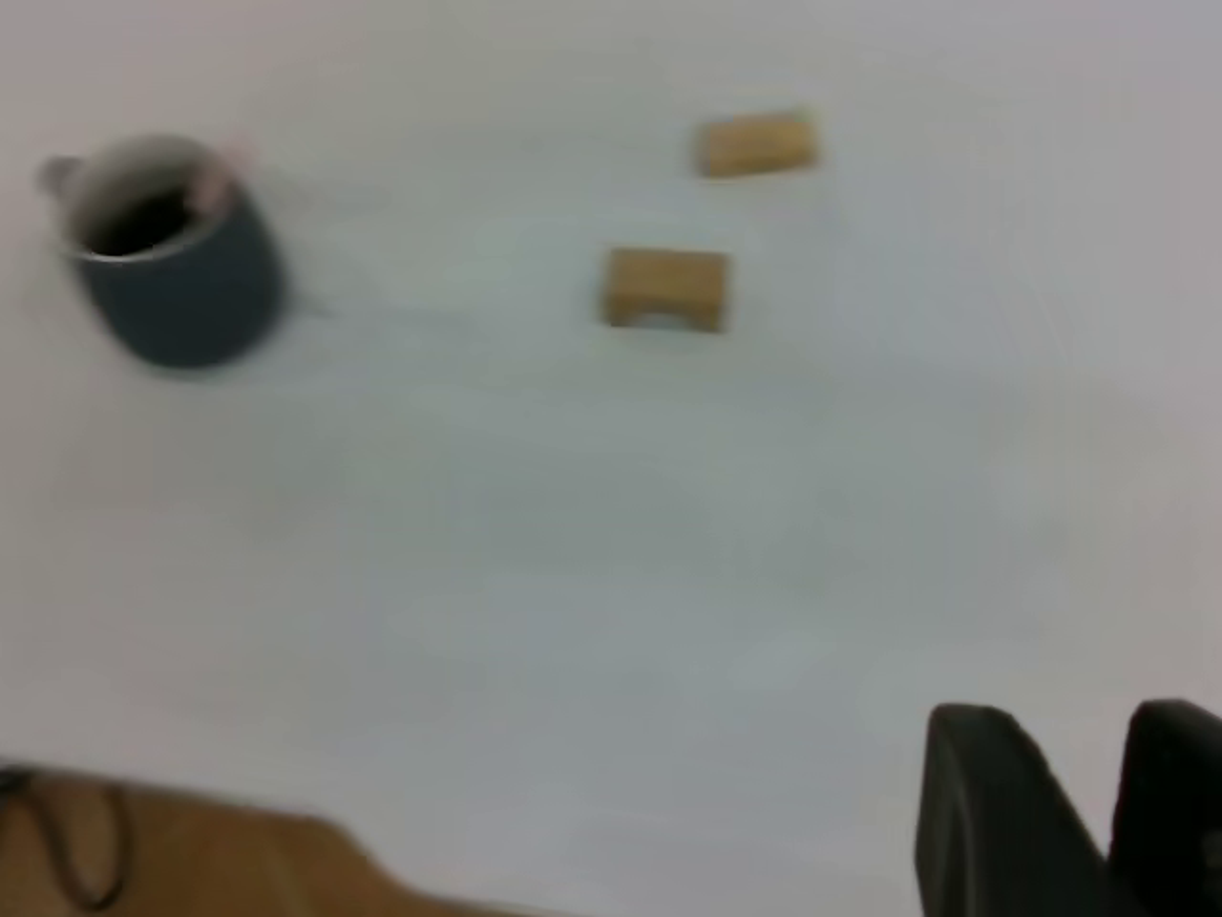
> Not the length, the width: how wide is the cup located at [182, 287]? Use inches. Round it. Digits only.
3
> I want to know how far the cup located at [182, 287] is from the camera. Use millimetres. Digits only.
540
